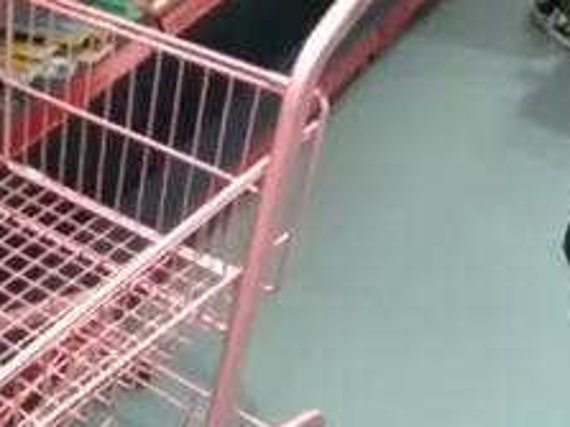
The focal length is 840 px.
Q1. How far off is the surface at 384,62 from whoever took this picture?
A1. 2.16 m

Q2. Estimate the distance between the camera and the surface at 361,106.
A2. 2.02 m

Q3. Depth to the surface at 515,16, please.
A3. 2.38 m

Q4. Estimate how far from the lens the surface at 515,302 is.
A4. 1.65 m

Q5. How far does the surface at 471,103 lie from the point of view of this shot?
A5. 2.08 m

Q6. Checking: how far is the surface at 525,118 from my camera right now?
A6. 2.06 m

